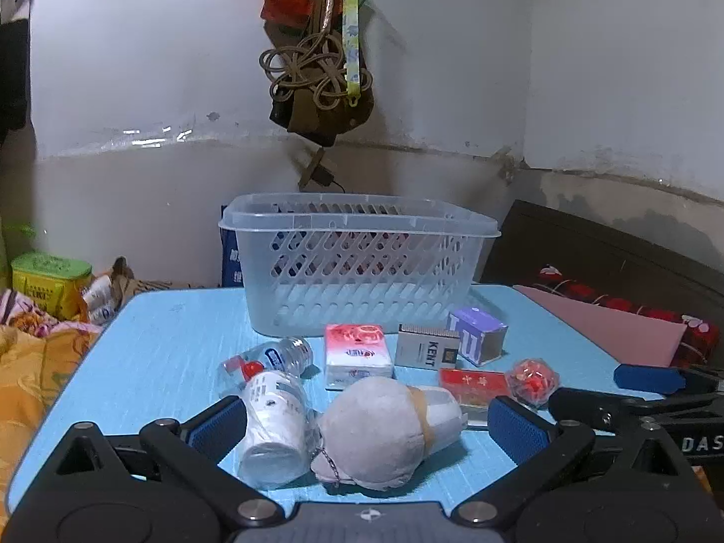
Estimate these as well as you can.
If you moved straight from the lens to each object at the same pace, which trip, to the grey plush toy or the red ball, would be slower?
the red ball
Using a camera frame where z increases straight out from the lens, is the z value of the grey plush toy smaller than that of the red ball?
yes
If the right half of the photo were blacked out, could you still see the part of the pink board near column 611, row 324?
no
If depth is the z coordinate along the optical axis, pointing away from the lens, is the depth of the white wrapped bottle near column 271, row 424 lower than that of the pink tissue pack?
yes
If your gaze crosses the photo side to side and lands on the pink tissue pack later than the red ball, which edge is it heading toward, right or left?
left
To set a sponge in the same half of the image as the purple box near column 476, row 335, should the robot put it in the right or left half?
right
